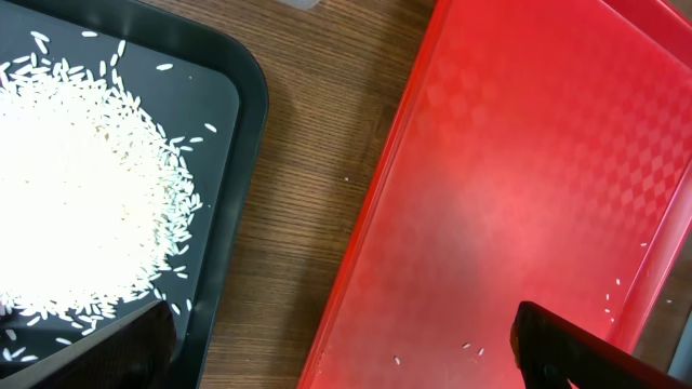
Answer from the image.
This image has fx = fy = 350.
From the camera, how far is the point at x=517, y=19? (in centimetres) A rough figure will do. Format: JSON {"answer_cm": 22}
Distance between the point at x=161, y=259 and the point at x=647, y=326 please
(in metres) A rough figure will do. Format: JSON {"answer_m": 0.43}
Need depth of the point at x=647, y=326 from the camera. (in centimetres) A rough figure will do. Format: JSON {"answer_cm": 34}
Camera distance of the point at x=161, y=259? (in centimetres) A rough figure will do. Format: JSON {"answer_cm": 18}
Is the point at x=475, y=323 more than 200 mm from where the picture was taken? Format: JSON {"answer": true}
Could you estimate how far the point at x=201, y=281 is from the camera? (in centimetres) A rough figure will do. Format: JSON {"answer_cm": 19}
